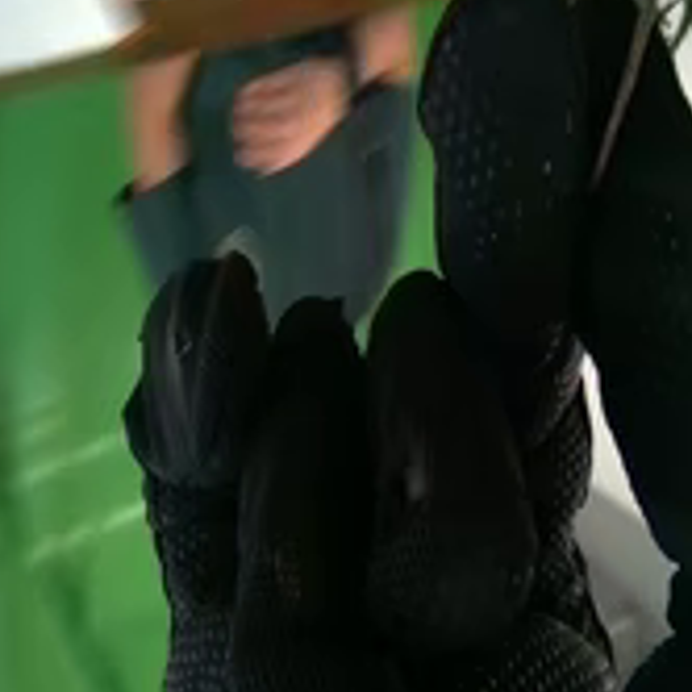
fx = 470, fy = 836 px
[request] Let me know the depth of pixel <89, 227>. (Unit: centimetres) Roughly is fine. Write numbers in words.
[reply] One hundred twenty-four centimetres
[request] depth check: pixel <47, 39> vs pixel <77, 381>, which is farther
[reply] Pixel <77, 381>
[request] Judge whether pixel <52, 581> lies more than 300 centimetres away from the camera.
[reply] No
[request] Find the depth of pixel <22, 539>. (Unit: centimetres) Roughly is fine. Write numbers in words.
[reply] One hundred twenty-eight centimetres
